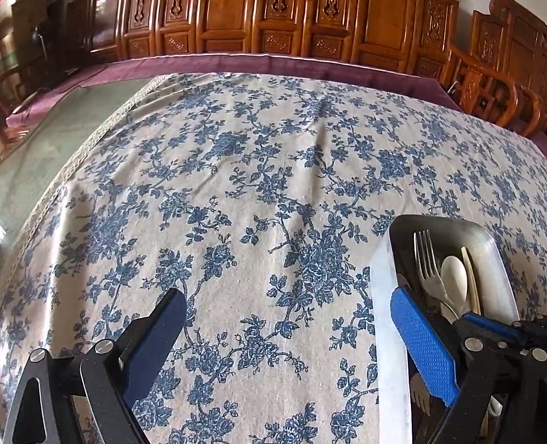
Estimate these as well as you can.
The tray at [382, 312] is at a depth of 19 cm.
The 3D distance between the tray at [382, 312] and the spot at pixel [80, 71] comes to 168 cm.
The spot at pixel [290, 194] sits 30 cm from the camera.
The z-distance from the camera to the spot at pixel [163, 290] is 22 cm.
